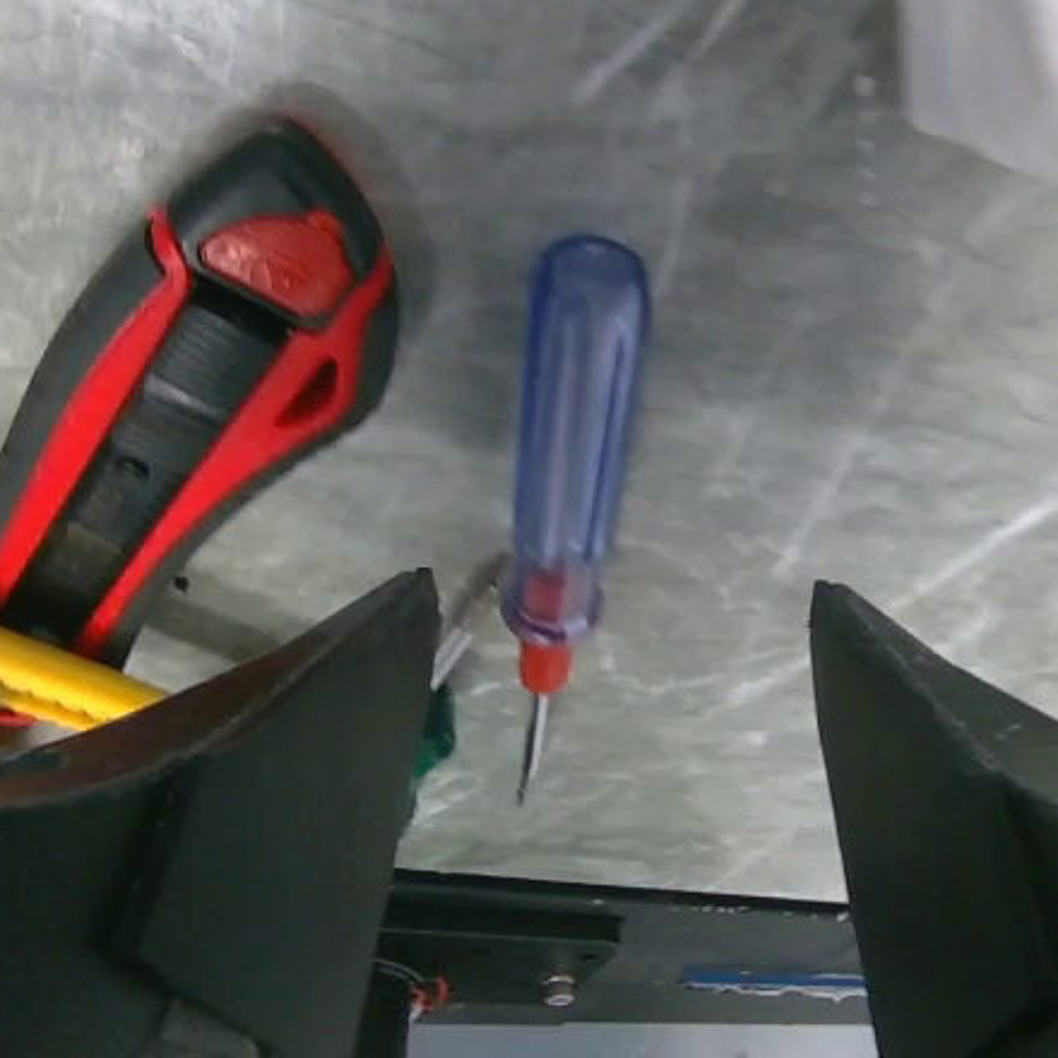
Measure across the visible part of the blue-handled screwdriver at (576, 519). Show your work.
Actual span: about 1.8 cm
Edges: (514, 514), (614, 523)
Apparent span = sqrt((614 - 514)^2 + (523 - 514)^2) = 100 px
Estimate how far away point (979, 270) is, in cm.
15.4
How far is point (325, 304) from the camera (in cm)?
12.6
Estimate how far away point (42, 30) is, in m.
0.114
